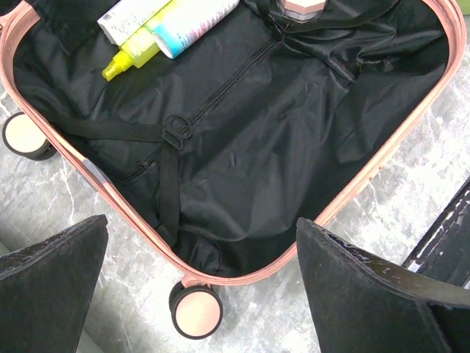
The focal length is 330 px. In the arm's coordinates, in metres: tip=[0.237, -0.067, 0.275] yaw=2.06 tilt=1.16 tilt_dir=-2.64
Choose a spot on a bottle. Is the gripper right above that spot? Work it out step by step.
Bottle: at (139, 49)
Spot straight below the gripper: (212, 254)
Gap right in the picture ≈ -0.104 m
Gap up in the picture ≈ 0.272 m
Picture right, in the arm's axes = (cos(yaw), sin(yaw)) = (cos(2.06), sin(2.06)) = (-0.470, 0.883)
Picture up, in the arm's axes = (-sin(yaw), cos(yaw)) = (-0.883, -0.470)
Move = gap right × picture right + gap up × picture up = -0.104 × (-0.470, 0.883) + 0.272 × (-0.883, -0.470) = (-0.191, -0.220) m
Target = tip + move = (0.237, -0.067) + (-0.191, -0.220) = (0.046, -0.287) m
Length of the move = √((-0.191)² + (-0.220)²) = 0.291 m
Lined up (within 0.02 m)? 0.291 ≥ 0.02, so no
